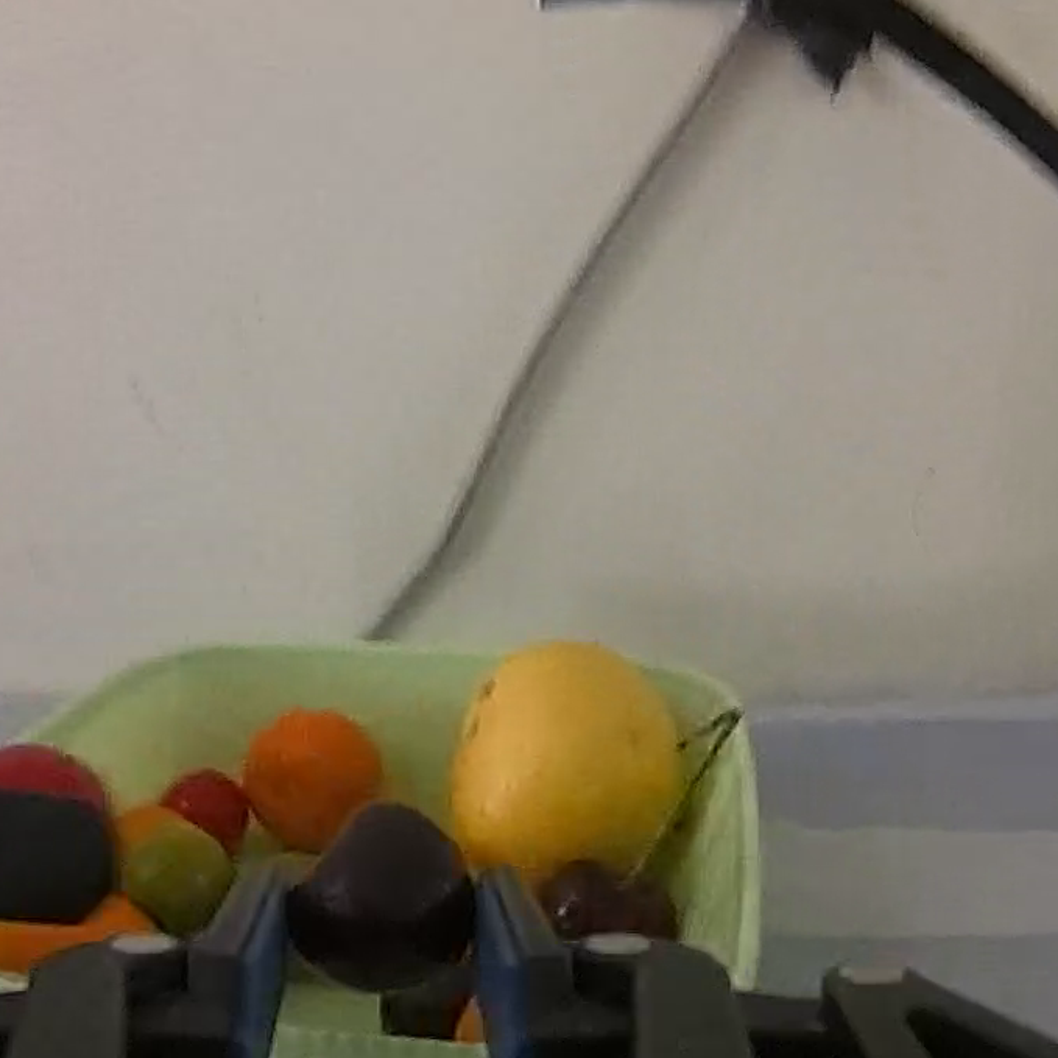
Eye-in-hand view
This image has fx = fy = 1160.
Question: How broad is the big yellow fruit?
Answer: 5.3 centimetres

